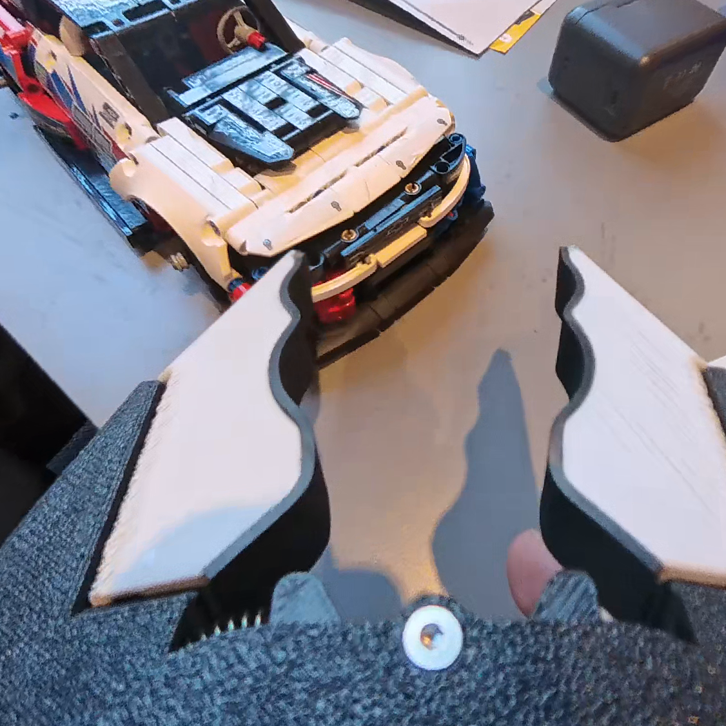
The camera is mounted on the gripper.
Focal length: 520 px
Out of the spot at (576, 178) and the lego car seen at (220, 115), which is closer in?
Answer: The lego car seen at (220, 115)
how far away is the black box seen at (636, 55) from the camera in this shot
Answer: 0.216 metres
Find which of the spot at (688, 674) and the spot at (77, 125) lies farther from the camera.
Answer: The spot at (77, 125)
